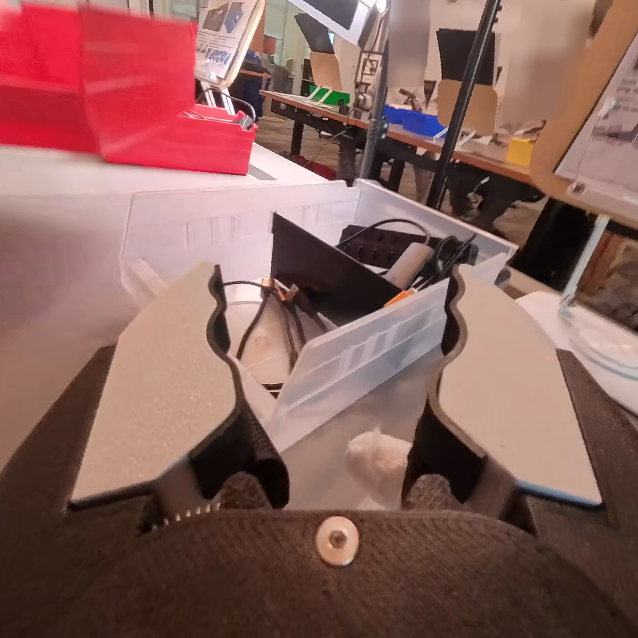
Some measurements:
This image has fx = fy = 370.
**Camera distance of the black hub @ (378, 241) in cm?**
Around 41.9 cm

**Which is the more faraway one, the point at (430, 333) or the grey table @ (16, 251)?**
The grey table @ (16, 251)

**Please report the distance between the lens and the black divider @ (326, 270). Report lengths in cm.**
Around 34.0 cm

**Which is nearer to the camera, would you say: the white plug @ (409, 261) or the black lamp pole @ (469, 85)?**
The white plug

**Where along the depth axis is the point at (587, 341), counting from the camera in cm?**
Around 40.6 cm

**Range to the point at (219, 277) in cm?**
Around 11.8 cm

